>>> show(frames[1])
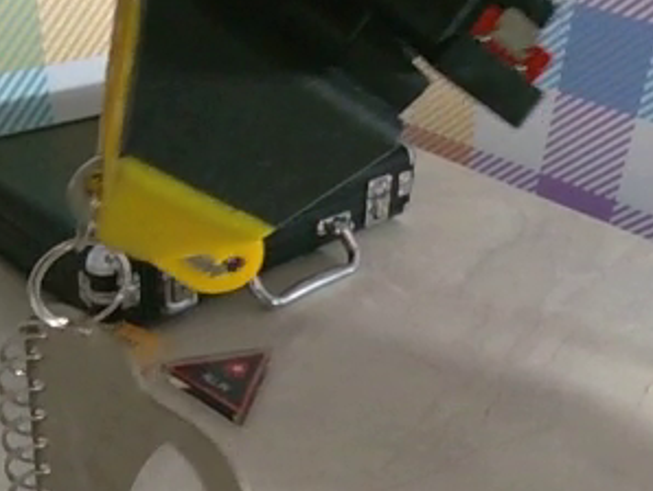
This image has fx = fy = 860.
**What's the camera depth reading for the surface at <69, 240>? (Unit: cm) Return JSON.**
{"estimate_cm": 54.4}

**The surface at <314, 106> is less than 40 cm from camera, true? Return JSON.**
{"estimate": true}

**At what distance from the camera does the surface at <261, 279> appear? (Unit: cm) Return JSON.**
{"estimate_cm": 62.7}

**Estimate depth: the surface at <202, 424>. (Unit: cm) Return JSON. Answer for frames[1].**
{"estimate_cm": 49.4}

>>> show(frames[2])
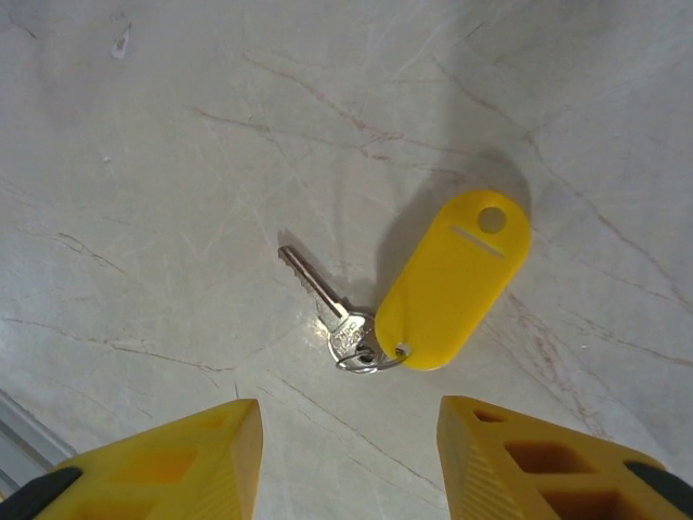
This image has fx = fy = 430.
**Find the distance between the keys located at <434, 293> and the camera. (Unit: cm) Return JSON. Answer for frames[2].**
{"estimate_cm": 10.1}

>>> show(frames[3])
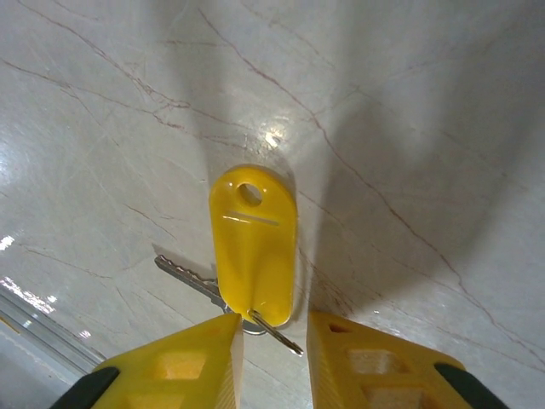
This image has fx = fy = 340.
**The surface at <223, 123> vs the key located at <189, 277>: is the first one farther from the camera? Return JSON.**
{"estimate": false}

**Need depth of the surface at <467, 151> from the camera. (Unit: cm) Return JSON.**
{"estimate_cm": 5.3}

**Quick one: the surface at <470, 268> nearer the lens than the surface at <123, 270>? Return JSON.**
{"estimate": true}

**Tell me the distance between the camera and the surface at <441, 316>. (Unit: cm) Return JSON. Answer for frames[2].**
{"estimate_cm": 10.2}

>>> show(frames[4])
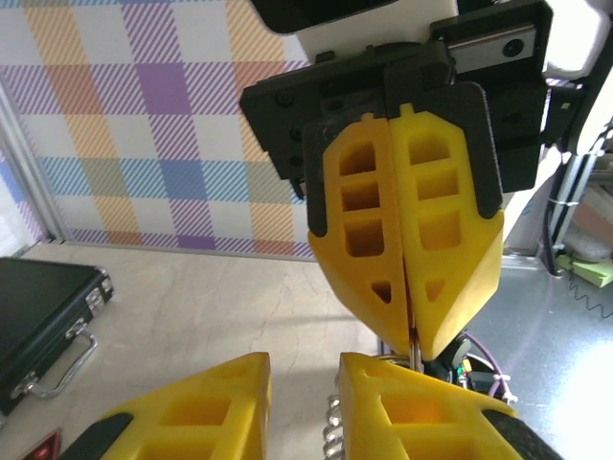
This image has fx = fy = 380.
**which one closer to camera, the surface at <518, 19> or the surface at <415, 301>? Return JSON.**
{"estimate": "surface at <415, 301>"}

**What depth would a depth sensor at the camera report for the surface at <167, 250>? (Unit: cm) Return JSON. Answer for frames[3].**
{"estimate_cm": 10.4}

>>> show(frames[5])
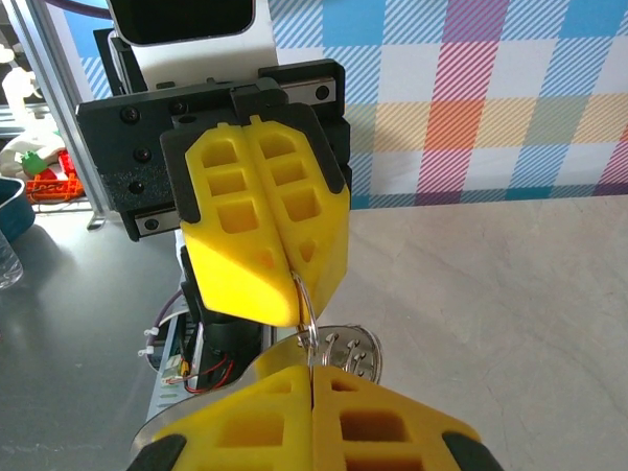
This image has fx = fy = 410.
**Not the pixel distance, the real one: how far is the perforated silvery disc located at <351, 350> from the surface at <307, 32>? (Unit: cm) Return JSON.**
{"estimate_cm": 55.8}

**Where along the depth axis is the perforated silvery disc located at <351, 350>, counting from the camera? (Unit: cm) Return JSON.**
{"estimate_cm": 11.6}

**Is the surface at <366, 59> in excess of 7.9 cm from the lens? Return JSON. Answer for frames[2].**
{"estimate": true}

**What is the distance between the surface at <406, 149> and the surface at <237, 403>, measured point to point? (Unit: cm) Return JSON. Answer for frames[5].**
{"estimate_cm": 67.7}

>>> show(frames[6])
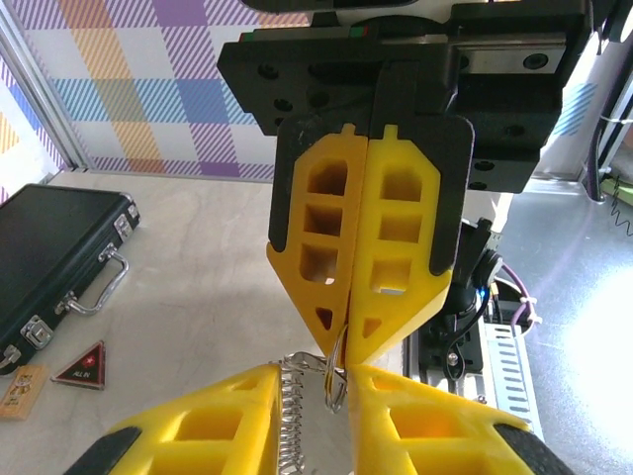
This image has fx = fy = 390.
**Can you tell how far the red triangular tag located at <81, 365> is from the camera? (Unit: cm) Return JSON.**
{"estimate_cm": 46.4}

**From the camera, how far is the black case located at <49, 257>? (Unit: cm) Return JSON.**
{"estimate_cm": 52.0}

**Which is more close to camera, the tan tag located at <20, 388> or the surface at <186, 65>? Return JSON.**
{"estimate": "tan tag located at <20, 388>"}

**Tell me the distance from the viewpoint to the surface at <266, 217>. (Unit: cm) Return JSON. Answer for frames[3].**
{"estimate_cm": 7.6}

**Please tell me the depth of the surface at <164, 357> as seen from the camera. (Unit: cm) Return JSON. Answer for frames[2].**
{"estimate_cm": 14.8}

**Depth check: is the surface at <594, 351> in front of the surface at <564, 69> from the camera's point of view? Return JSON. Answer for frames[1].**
{"estimate": true}

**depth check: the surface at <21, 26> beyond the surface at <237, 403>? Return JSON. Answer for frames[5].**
{"estimate": true}

